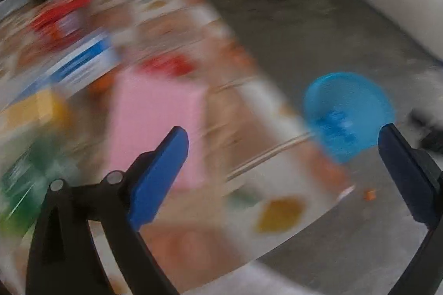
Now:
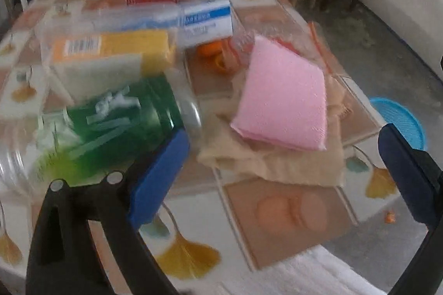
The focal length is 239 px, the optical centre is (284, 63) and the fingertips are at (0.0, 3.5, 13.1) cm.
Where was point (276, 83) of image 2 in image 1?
[135, 124]
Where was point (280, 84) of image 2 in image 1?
[139, 123]
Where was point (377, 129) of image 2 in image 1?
[278, 146]
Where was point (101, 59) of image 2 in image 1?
[8, 132]
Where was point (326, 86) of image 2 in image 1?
[205, 108]
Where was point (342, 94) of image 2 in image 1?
[225, 114]
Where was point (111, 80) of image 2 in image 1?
[22, 145]
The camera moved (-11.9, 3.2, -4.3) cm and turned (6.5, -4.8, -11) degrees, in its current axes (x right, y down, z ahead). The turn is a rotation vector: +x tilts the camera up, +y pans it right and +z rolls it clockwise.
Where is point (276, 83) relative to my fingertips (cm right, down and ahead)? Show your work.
In image 1: (135, 124)
Lens distortion: too large to triangulate
Depth ≈ 21.5 cm
Right of the camera = (x - centre x) · depth / focal length = (276 - 284) · 21.5 / 239 = -0.7 cm
Down from the camera = (y - centre y) · depth / focal length = (83 - 63) · 21.5 / 239 = 1.8 cm
Offset = (right, down, depth) - fingertips = (-0.7, 1.8, 21.5) - (0.0, 3.5, 13.1) = (-0.7, -1.7, 8.4) cm
If I closed now, would that point be between the fingertips? no
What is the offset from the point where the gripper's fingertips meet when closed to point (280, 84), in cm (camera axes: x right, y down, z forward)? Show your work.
In image 1: (139, 123)
Lens distortion: too large to triangulate
Depth ≈ 21.6 cm
Right of the camera = (x - centre x) · depth / focal length = (280 - 284) · 21.6 / 239 = -0.4 cm
Down from the camera = (y - centre y) · depth / focal length = (84 - 63) · 21.6 / 239 = 1.9 cm
Offset = (right, down, depth) - fingertips = (-0.4, 1.9, 21.6) - (0.0, 3.5, 13.1) = (-0.4, -1.6, 8.5) cm
If I closed now, would that point be between the fingertips? no
